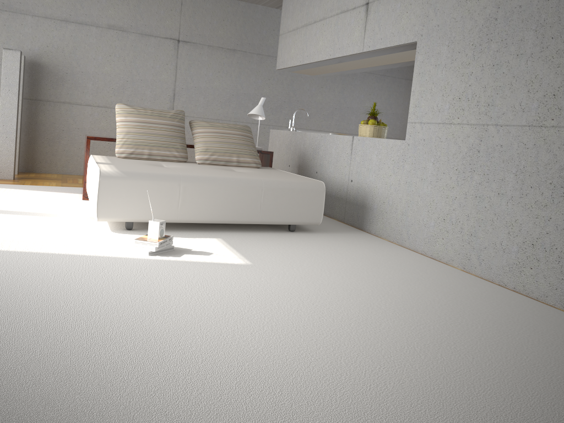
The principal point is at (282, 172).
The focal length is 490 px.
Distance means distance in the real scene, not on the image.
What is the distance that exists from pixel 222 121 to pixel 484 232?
217 inches

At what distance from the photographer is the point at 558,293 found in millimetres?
3200

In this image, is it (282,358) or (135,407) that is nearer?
(135,407)

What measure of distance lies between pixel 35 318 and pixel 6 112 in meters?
4.95

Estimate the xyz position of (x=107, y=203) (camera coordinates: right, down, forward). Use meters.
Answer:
(-1.44, 0.26, 4.01)

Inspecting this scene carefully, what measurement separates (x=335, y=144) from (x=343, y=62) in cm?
117

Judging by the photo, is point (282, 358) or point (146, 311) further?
point (146, 311)

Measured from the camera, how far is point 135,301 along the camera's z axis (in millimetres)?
2574

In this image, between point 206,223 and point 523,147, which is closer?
point 523,147

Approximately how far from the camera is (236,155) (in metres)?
5.65

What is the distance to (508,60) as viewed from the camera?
145 inches

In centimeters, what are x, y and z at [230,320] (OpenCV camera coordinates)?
(-26, 74, 244)

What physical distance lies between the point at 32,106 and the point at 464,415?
286 inches

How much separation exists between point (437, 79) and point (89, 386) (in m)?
3.72

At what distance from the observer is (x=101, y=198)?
3990mm

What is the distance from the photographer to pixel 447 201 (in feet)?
13.7

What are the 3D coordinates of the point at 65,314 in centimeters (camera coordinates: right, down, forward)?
(-103, 68, 231)

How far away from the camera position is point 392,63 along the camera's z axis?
6.02 m

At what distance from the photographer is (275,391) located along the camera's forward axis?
181cm

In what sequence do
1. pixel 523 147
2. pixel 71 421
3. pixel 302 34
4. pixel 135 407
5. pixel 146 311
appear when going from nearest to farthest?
1. pixel 71 421
2. pixel 135 407
3. pixel 146 311
4. pixel 523 147
5. pixel 302 34

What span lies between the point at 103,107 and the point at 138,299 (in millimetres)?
5702

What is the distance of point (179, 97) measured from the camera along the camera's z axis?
810 cm

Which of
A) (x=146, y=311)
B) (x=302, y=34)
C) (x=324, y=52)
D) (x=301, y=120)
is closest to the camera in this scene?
(x=146, y=311)
